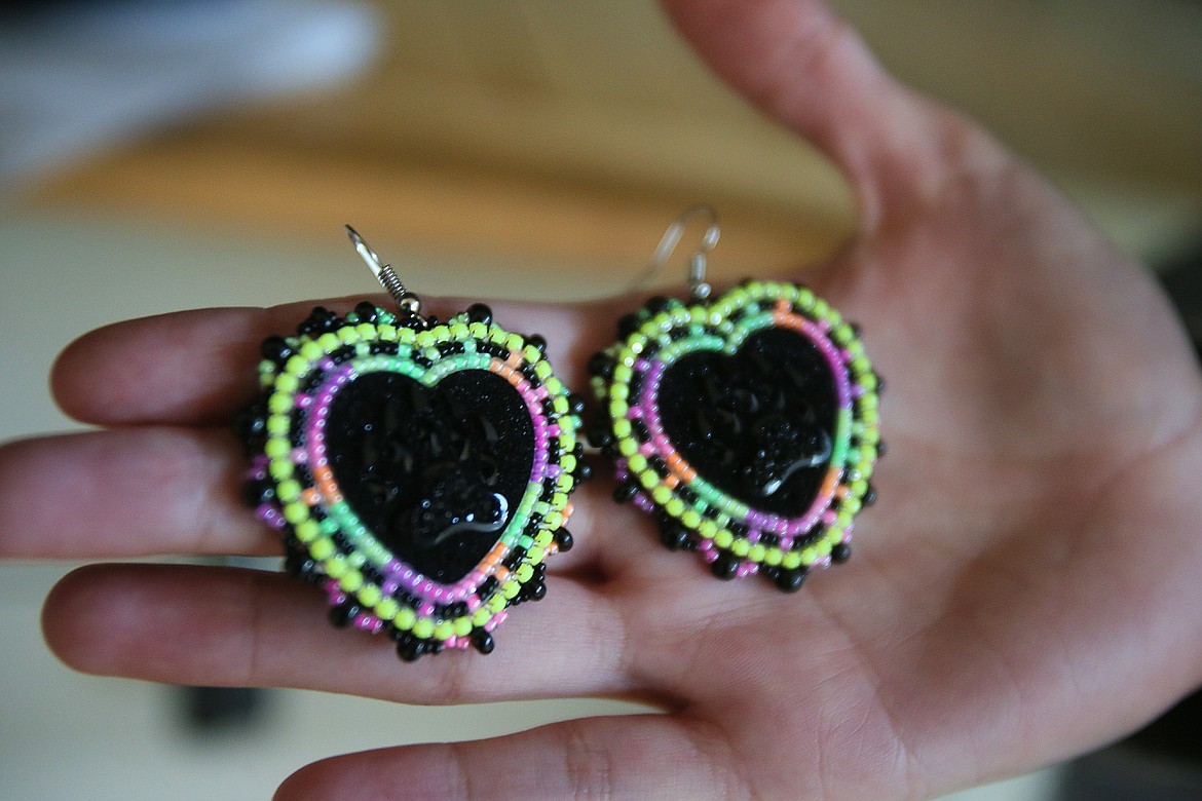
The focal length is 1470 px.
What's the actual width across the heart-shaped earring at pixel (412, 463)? 1.5 in
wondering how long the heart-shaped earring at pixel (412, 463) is 2.2 in
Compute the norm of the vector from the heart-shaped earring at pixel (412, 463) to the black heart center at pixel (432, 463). 0.1 in
